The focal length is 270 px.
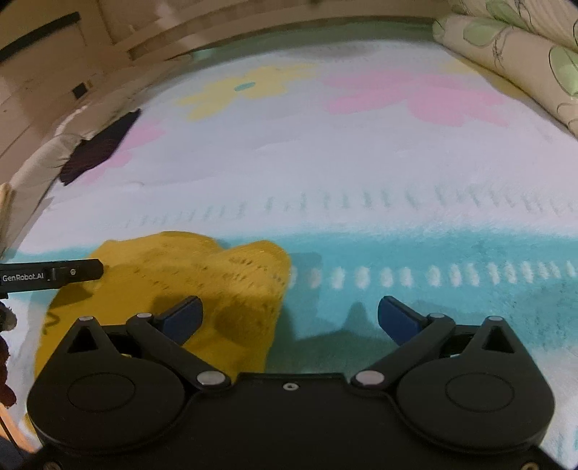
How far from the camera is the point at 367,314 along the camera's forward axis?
0.166 meters

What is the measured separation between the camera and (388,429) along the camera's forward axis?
4.1 centimetres

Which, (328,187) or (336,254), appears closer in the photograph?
(336,254)

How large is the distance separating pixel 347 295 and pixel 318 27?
993mm

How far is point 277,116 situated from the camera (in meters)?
0.363

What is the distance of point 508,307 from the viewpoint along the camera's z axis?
139 mm

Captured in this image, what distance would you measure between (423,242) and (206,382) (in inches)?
7.12

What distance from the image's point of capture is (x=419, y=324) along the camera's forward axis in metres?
0.089

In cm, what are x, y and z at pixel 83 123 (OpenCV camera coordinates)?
(-66.7, -36.7, 58.4)

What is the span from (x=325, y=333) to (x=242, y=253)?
8.0 centimetres

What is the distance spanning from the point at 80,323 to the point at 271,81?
1.731ft

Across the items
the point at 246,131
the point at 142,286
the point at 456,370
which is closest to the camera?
the point at 456,370

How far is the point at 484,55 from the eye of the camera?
1.053 ft

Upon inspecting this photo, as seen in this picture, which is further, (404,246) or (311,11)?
(311,11)

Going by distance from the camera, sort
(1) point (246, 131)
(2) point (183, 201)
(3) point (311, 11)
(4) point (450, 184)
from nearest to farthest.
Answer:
1. (4) point (450, 184)
2. (2) point (183, 201)
3. (1) point (246, 131)
4. (3) point (311, 11)

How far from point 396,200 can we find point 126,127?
0.645 meters

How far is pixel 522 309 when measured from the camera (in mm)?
134

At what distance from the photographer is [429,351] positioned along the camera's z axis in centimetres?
6.6

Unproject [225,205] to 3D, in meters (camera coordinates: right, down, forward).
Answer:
(-0.071, -0.035, 0.266)

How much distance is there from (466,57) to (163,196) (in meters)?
0.633

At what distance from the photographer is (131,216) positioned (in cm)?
29.7

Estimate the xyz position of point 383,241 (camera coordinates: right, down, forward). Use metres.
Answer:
(0.067, 0.001, 0.197)

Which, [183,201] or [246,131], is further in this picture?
[246,131]
